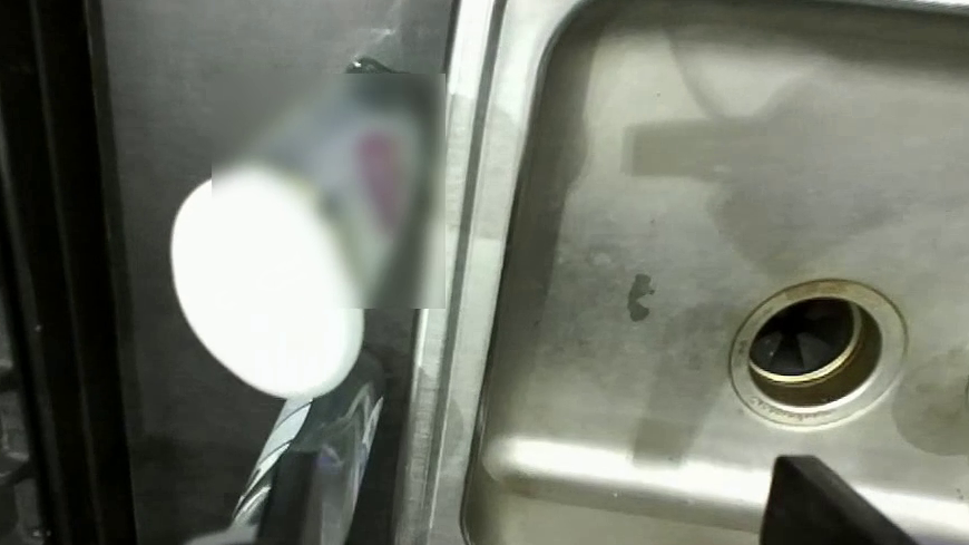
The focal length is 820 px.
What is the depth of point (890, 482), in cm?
60.9
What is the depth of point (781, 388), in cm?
61.6
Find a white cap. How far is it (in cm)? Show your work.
Position in the image: (266, 298)
Endpoints: (212, 180), (319, 393)
Size in pixels = sqrt((319 - 212)**2 + (393 - 180)**2) = 238 px
Physical size ~ 6.8 cm
Depth = focal length * physical size / size in pixels = 820 * 6.8 / 238 = 23.4 cm
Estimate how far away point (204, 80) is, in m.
0.417
